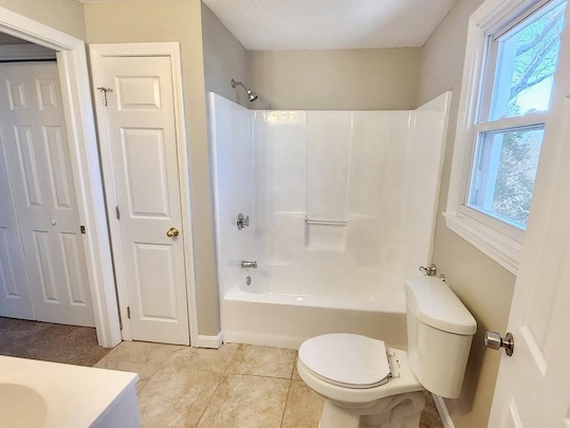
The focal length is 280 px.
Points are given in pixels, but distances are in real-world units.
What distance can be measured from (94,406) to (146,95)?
161 cm

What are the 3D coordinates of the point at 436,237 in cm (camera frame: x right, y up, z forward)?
(97, -14, 172)

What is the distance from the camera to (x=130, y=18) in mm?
1636

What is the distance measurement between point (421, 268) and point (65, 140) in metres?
2.52

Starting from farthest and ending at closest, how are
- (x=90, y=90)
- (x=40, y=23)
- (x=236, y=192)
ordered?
(x=236, y=192), (x=90, y=90), (x=40, y=23)

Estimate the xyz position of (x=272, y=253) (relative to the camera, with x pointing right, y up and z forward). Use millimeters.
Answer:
(-110, -362, 2681)

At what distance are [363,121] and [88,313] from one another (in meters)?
2.71

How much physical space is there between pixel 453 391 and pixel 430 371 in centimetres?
11

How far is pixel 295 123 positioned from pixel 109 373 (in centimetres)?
210

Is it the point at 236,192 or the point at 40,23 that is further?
the point at 236,192

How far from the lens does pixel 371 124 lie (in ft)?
7.53

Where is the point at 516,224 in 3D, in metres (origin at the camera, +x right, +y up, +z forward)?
(0.88, -0.04, 1.01)

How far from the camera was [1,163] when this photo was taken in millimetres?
2102

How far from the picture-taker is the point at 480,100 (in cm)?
124

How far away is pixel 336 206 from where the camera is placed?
8.22 feet

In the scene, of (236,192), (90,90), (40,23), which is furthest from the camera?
(236,192)

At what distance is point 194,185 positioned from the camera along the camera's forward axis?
183 centimetres

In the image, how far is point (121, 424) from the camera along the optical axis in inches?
31.5

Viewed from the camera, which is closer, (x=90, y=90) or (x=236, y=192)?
(x=90, y=90)

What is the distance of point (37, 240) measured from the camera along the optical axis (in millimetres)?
2222

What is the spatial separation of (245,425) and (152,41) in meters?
2.21

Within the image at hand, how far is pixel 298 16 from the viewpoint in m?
1.72

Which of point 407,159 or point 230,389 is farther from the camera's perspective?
point 407,159
